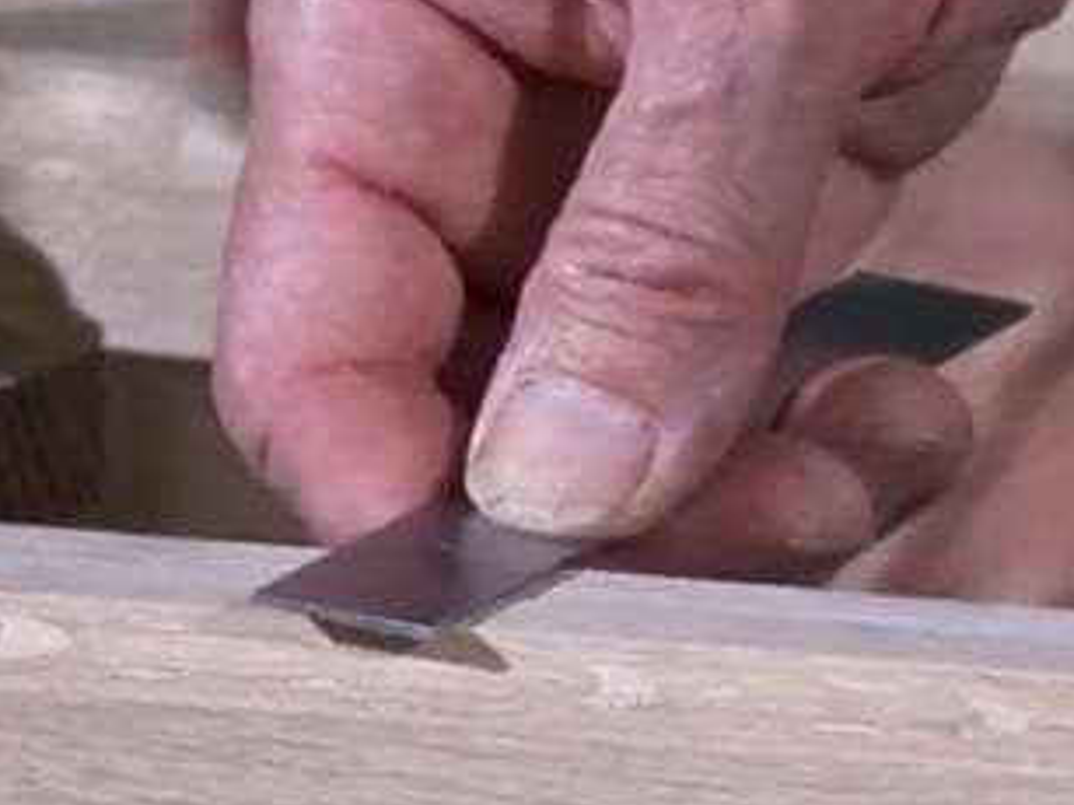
Measured from the camera, the thin steel scraper is 65.9 centimetres away.
The distance between the lens and pixel [697, 299] is 68.7 centimetres.
From the viewpoint of this photo, pixel [12, 138] is 81.8 centimetres away.
The range from the camera to pixel [271, 302] is 73.7 centimetres.
